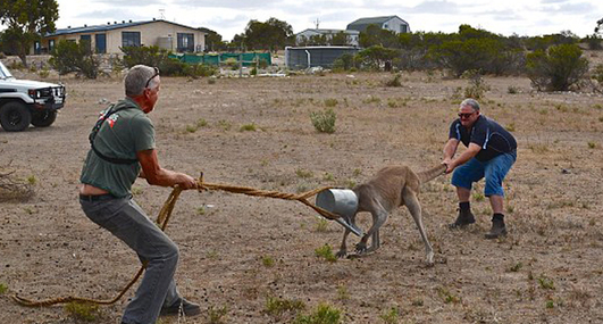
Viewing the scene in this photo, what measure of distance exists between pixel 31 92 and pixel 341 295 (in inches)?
589

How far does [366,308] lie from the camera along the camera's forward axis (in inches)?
265

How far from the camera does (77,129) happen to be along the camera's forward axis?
20.6 m

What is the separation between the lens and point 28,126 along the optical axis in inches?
828

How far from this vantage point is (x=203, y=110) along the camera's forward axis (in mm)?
24582

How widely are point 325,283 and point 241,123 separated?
13.8 m

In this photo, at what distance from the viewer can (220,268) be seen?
25.9ft

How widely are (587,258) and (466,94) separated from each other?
20482 mm

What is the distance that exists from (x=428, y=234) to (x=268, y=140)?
339 inches

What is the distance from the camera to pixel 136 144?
535 centimetres

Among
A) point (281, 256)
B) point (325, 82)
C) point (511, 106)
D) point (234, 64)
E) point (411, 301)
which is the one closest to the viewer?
point (411, 301)

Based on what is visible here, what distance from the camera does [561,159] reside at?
1479 centimetres

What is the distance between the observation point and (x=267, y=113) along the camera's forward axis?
23.7m

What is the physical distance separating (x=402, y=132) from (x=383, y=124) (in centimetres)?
177

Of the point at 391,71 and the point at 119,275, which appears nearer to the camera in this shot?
the point at 119,275

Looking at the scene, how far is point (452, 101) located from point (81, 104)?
11924 millimetres

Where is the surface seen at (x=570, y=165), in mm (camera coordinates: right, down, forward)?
(4424, 56, 14177)

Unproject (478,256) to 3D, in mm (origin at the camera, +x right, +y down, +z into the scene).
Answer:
(1729, 920, 8409)

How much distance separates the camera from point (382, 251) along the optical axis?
28.2ft

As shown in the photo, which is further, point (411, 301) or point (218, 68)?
point (218, 68)

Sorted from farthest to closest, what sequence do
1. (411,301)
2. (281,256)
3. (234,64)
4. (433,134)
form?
(234,64) > (433,134) > (281,256) > (411,301)

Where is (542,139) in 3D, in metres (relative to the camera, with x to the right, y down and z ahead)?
(4.98, -0.47, 17.85)

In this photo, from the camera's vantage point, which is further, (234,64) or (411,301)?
(234,64)
